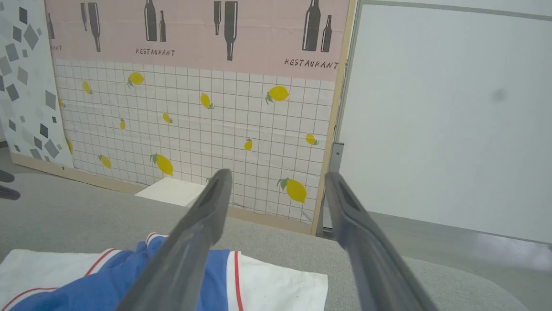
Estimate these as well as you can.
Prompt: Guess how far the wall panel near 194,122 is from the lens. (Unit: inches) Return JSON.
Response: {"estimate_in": 37.0}

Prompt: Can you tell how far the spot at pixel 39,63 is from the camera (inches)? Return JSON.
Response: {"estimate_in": 40.8}

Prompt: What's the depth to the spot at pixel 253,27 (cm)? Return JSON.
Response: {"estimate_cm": 78.2}

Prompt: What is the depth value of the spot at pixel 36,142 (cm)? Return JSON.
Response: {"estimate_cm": 122.1}

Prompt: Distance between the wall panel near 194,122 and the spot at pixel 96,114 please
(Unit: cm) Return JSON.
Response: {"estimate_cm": 51.6}

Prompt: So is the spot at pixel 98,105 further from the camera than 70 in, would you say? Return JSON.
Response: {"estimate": false}

